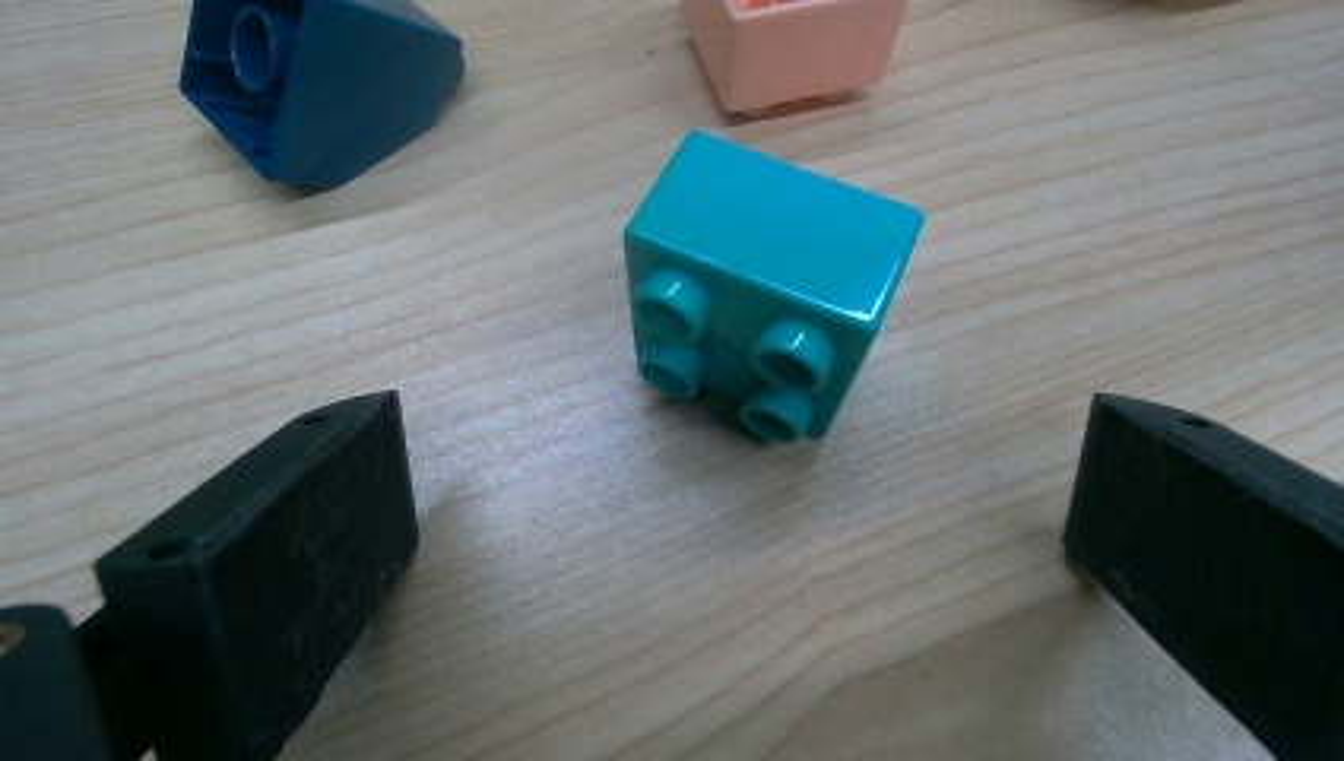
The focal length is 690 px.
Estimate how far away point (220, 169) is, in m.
0.128
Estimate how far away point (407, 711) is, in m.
0.087
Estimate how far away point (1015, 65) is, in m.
0.141
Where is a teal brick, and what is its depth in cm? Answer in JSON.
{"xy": [771, 277], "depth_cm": 7.9}
